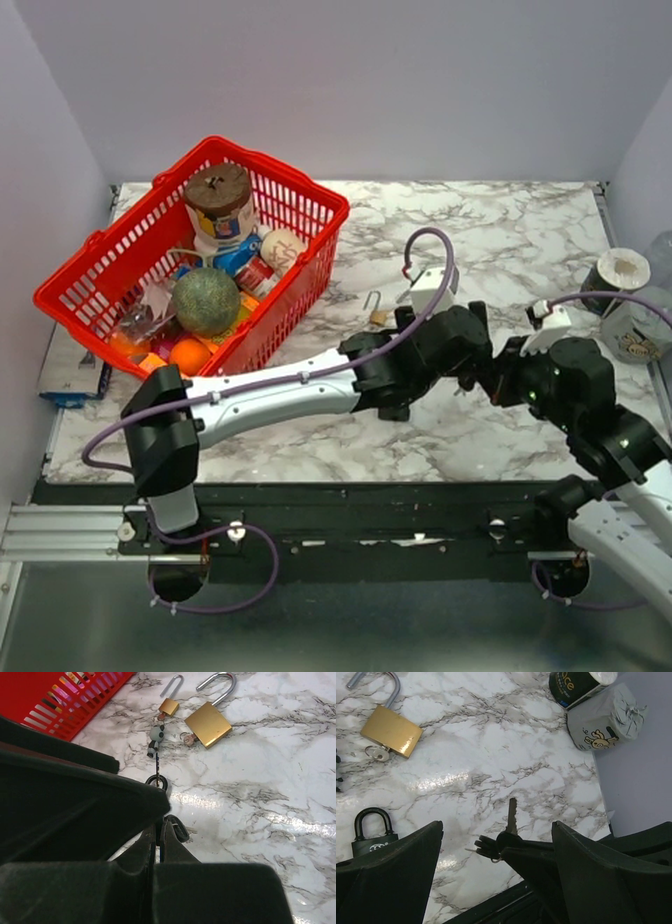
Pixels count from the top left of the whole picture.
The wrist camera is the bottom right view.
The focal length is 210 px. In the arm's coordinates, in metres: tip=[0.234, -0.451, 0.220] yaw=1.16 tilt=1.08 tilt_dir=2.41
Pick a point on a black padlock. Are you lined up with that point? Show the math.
Black padlock: at (370, 834)
Spot straight below the gripper: (436, 825)
Gap right in the picture: about -0.087 m
Gap up in the picture: about -0.014 m
Picture right, in the arm's axes = (cos(yaw), sin(yaw)) = (cos(1.16), sin(1.16)) = (0.399, 0.917)
Picture up, in the arm's axes = (-sin(yaw), cos(yaw)) = (-0.917, 0.399)
Move = gap right * picture right + gap up * picture up = -0.087 * (0.399, 0.917) + (-0.014) * (-0.917, 0.399) = (-0.022, -0.085) m
Goal = tip + move = (0.234, -0.451) + (-0.022, -0.085) = (0.212, -0.536) m
Distance to move = sqrt((-0.022)^2 + (-0.085)^2) = 0.088 m
Lined up (within 0.02 m)? 0.088 >= 0.02, so no
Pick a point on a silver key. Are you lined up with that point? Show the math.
Silver key: at (377, 753)
Spot straight below the gripper: (436, 825)
Gap right in the picture: about -0.086 m
Gap up in the picture: about 0.099 m
Picture right, in the arm's axes = (cos(yaw), sin(yaw)) = (cos(1.16), sin(1.16)) = (0.399, 0.917)
Picture up, in the arm's axes = (-sin(yaw), cos(yaw)) = (-0.917, 0.399)
Move = gap right * picture right + gap up * picture up = -0.086 * (0.399, 0.917) + 0.099 * (-0.917, 0.399) = (-0.125, -0.039) m
Goal = tip + move = (0.234, -0.451) + (-0.125, -0.039) = (0.109, -0.490) m
Distance to move = sqrt((-0.125)^2 + (-0.039)^2) = 0.131 m
Lined up (within 0.02 m)? 0.131 >= 0.02, so no
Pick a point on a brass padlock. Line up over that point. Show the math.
Brass padlock: at (391, 731)
Spot straight below the gripper: (436, 825)
Gap right in the picture: about -0.071 m
Gap up in the picture: about 0.132 m
Picture right, in the arm's axes = (cos(yaw), sin(yaw)) = (cos(1.16), sin(1.16)) = (0.399, 0.917)
Picture up, in the arm's axes = (-sin(yaw), cos(yaw)) = (-0.917, 0.399)
Move = gap right * picture right + gap up * picture up = -0.071 * (0.399, 0.917) + 0.132 * (-0.917, 0.399) = (-0.149, -0.012) m
Goal = tip + move = (0.234, -0.451) + (-0.149, -0.012) = (0.085, -0.463) m
Distance to move = sqrt((-0.149)^2 + (-0.012)^2) = 0.149 m
Lined up to begin with (within 0.02 m)? 0.149 >= 0.02, so no
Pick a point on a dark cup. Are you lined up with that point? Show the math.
Dark cup: at (575, 685)
Spot straight below the gripper: (436, 825)
Gap right in the picture: about 0.249 m
Gap up in the picture: about 0.282 m
Picture right, in the arm's axes = (cos(yaw), sin(yaw)) = (cos(1.16), sin(1.16)) = (0.399, 0.917)
Picture up, in the arm's axes = (-sin(yaw), cos(yaw)) = (-0.917, 0.399)
Move = gap right * picture right + gap up * picture up = 0.249 * (0.399, 0.917) + 0.282 * (-0.917, 0.399) = (-0.159, 0.341) m
Goal = tip + move = (0.234, -0.451) + (-0.159, 0.341) = (0.075, -0.110) m
Distance to move = sqrt((-0.159)^2 + 0.341^2) = 0.376 m
Lined up (within 0.02 m)? 0.376 >= 0.02, so no
